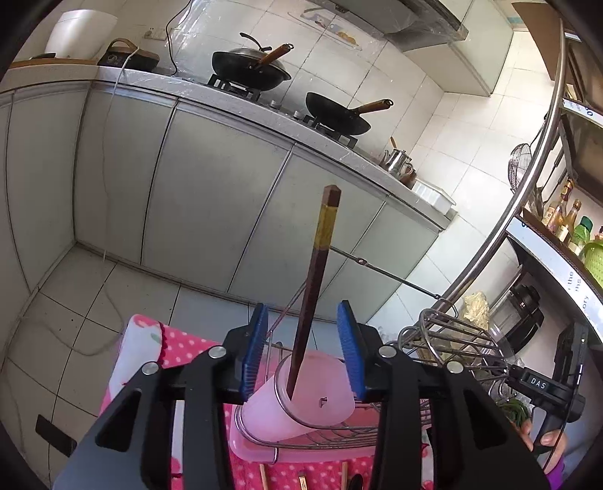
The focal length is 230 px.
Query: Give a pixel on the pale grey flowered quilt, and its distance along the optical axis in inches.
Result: no pale grey flowered quilt in this image
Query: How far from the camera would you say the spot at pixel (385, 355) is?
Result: 3.0 inches
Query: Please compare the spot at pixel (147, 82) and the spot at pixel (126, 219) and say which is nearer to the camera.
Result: the spot at pixel (147, 82)
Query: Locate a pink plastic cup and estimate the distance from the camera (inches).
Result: (302, 400), 5.1 inches
